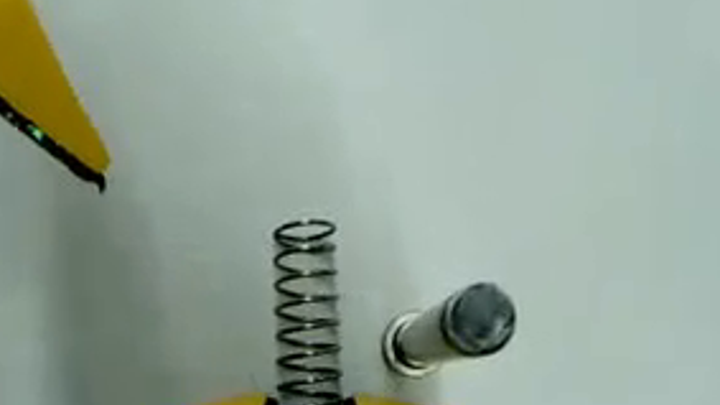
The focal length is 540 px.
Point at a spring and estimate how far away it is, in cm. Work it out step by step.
Location: (306, 243)
Opposite edges: (278, 327), (339, 325)
Size in pixels = sqrt((339 - 278)**2 + (327 - 325)**2) = 61 px
Physical size ~ 1.6 cm
Distance = focal length * physical size / size in pixels = 540 * 1.6 / 61 = 14.2 cm
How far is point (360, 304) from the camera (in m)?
0.134
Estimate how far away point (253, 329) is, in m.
0.132
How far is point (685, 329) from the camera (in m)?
0.127
